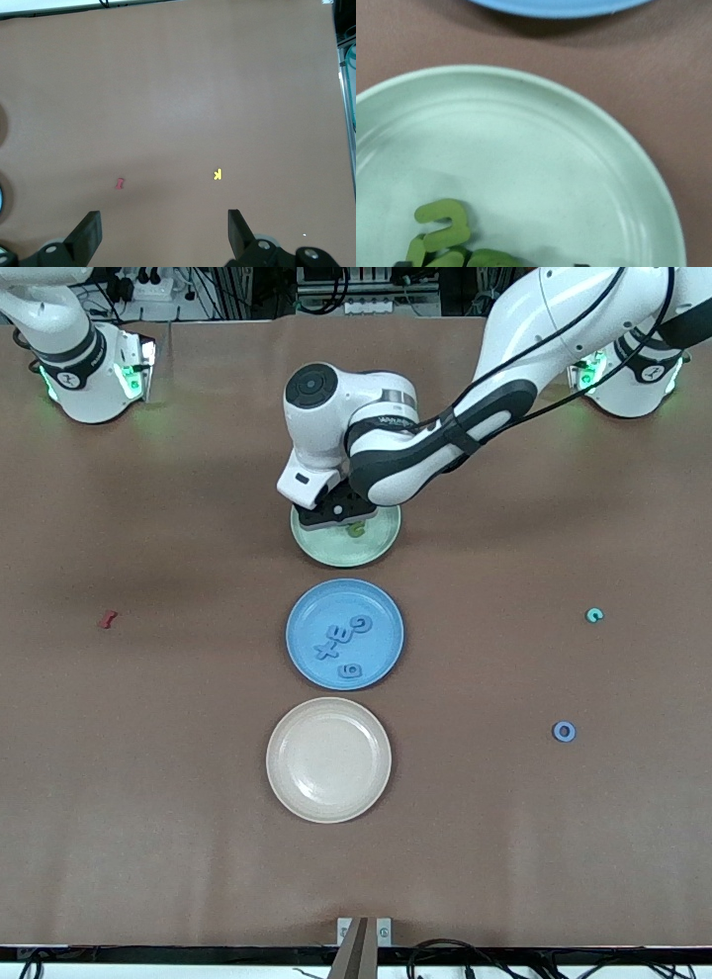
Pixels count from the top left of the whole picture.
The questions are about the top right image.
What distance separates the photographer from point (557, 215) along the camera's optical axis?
17.0 centimetres

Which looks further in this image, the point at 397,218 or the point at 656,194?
the point at 397,218

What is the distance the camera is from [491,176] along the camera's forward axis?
0.170m

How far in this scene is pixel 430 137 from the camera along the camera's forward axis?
168 millimetres

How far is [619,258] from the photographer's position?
0.554ft

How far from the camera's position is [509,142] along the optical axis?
0.167m

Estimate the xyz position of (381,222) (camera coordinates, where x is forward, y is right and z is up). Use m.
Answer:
(0.173, -0.080, -0.046)

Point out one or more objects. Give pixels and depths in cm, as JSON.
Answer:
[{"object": "green plate", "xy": [583, 170], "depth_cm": 16.7}]

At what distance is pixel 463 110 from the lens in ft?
0.543

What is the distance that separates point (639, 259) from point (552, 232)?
0.043 meters

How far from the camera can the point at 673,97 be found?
0.554 feet

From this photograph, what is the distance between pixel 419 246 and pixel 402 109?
6.8 centimetres

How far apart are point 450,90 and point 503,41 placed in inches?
1.39

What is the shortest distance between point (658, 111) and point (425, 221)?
4.93 inches

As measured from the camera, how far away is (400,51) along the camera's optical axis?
0.169 metres

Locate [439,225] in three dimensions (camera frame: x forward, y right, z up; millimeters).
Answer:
(173, -49, -47)
